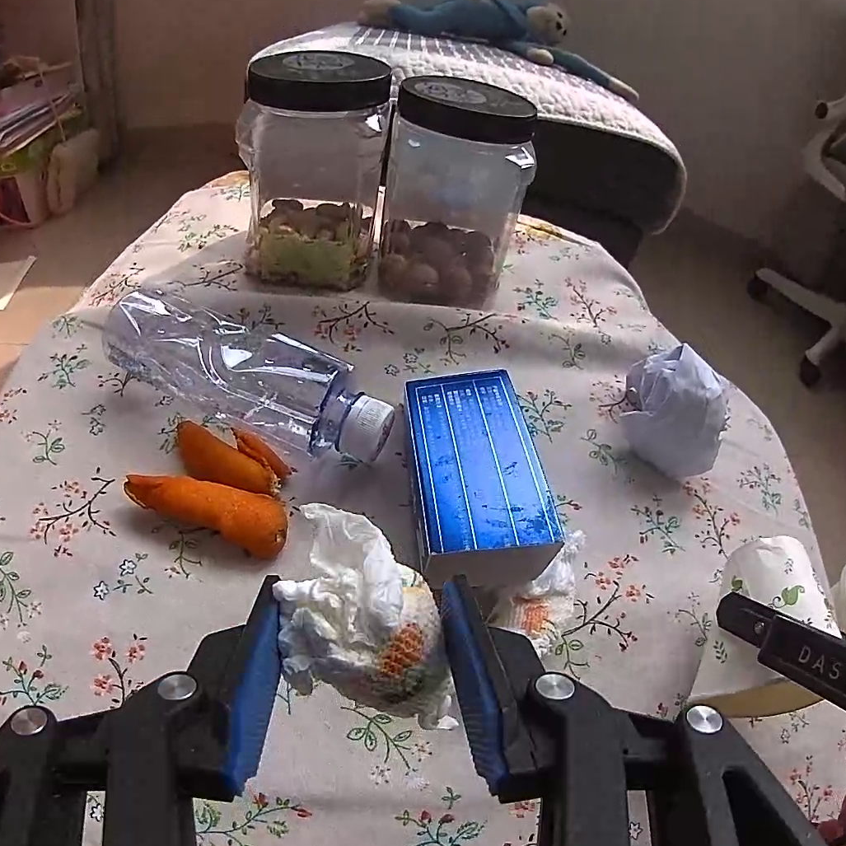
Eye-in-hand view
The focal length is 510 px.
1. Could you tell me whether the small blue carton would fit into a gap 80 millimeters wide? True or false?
True
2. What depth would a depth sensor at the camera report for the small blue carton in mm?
210
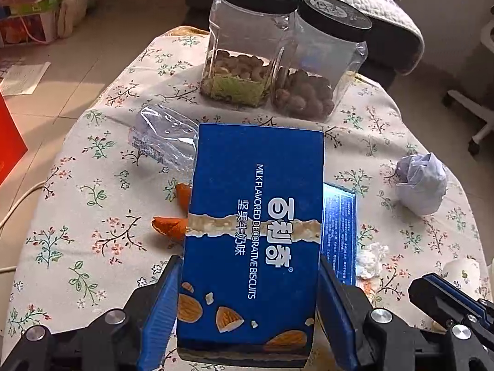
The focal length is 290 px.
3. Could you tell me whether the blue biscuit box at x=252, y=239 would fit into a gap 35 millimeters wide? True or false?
False
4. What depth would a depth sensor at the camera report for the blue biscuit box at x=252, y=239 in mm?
108
